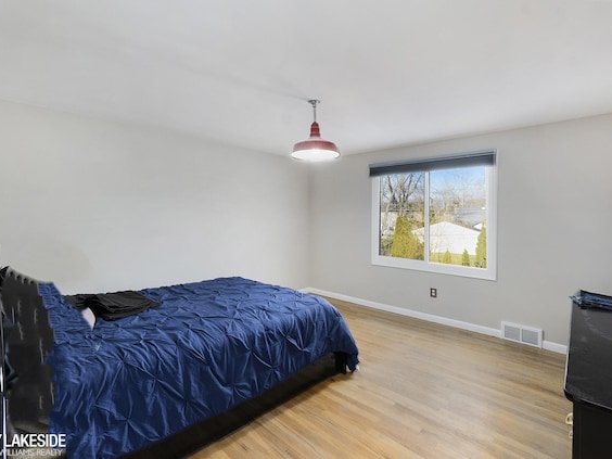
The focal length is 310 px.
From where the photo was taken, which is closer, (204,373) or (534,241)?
(204,373)

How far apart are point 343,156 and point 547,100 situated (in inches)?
104

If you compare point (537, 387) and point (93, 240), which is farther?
point (93, 240)

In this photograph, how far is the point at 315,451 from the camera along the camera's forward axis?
1.78m

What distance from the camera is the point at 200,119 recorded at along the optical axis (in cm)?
307

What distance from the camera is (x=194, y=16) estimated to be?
1503 mm

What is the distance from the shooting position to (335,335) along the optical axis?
2574 mm

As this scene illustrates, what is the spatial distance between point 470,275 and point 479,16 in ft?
9.14

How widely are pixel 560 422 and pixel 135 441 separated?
8.16 feet

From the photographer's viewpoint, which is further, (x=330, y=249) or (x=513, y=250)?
(x=330, y=249)

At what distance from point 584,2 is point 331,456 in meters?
2.56

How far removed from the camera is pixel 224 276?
4091 mm

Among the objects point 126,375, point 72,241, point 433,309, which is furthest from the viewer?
point 433,309

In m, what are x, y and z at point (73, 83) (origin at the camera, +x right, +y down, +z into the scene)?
(-1.65, -1.04, 2.28)

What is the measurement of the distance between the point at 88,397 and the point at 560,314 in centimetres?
373

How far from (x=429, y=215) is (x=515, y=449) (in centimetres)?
267

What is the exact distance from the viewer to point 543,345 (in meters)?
3.01

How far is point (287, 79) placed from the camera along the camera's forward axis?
84.6 inches

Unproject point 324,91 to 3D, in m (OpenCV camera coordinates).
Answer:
(0.15, -1.03, 2.33)

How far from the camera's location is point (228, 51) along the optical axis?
181 centimetres

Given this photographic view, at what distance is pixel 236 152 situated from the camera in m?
4.15

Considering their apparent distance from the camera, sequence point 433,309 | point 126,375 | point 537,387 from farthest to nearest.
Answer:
point 433,309 > point 537,387 > point 126,375

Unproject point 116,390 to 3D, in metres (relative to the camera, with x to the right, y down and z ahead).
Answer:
(-0.91, 0.78, 1.54)
